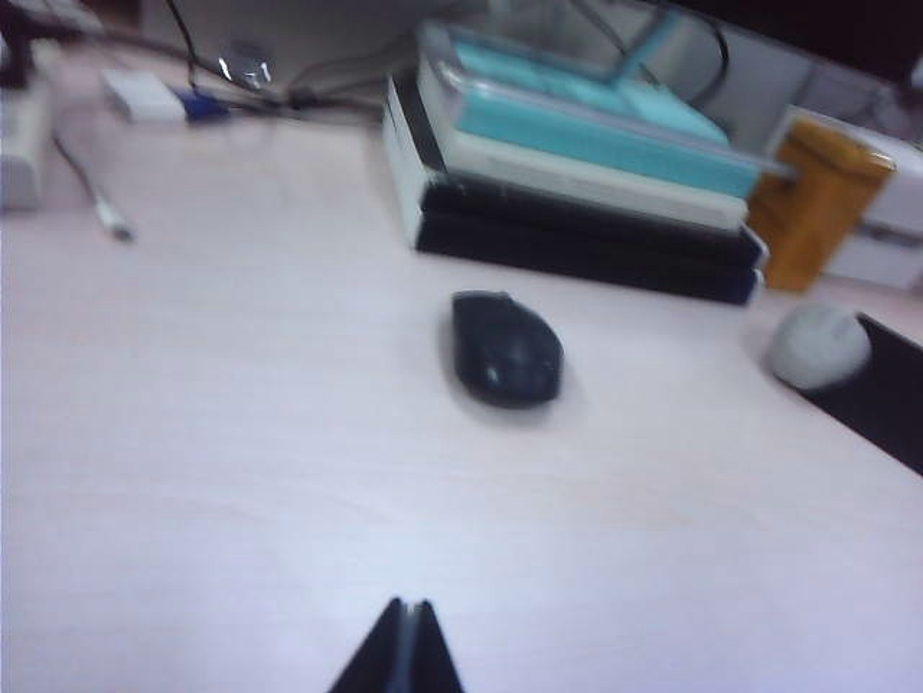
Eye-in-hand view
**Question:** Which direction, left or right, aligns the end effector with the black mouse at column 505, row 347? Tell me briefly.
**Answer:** Should be right.

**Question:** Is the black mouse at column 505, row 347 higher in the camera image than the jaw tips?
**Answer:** Yes.

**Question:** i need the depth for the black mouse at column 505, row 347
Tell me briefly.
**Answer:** Depth: 0.339 m.

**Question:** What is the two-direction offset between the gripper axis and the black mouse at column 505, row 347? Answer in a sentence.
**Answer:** The gripper should go 0.023 m to the right and 0.085 m down.

